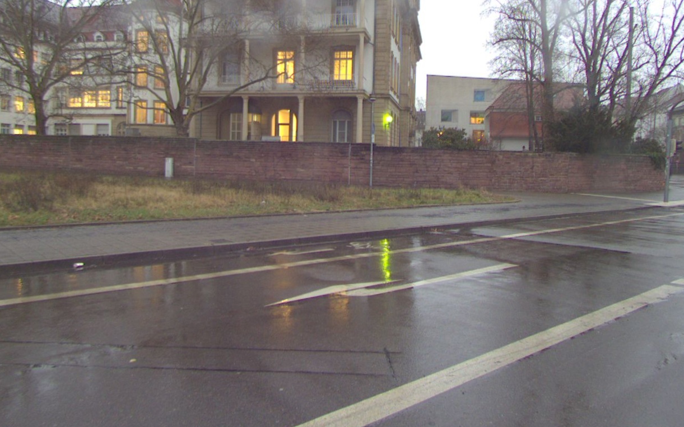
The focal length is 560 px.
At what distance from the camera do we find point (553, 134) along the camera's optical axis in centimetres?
4089

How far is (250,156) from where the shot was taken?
31.4 meters

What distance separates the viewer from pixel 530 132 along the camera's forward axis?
2685 inches

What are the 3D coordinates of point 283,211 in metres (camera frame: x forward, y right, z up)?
(14.58, -1.55, 0.06)

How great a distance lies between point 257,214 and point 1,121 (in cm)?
6524

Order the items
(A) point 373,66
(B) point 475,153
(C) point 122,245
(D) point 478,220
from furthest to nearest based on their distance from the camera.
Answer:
(A) point 373,66
(B) point 475,153
(D) point 478,220
(C) point 122,245

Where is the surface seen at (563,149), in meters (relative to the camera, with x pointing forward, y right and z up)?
(34.88, 13.37, 3.82)

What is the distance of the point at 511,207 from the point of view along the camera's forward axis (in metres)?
19.6

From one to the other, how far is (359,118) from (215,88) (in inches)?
519

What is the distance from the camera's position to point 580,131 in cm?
3346

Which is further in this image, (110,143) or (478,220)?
(110,143)

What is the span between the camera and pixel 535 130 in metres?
62.9

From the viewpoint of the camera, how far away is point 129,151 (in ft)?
108

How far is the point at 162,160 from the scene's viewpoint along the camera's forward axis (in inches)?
1284

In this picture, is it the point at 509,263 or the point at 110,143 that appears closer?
the point at 509,263

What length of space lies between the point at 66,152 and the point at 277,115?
16.5 meters

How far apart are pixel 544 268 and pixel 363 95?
106ft

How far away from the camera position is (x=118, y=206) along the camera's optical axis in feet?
41.9

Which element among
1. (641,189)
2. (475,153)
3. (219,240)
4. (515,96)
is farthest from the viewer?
(515,96)

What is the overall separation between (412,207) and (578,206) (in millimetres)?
7747

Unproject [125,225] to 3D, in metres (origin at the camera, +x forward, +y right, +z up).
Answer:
(10.97, -4.39, -0.25)

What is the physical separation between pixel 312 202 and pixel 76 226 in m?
7.67

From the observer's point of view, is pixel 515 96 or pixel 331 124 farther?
pixel 515 96
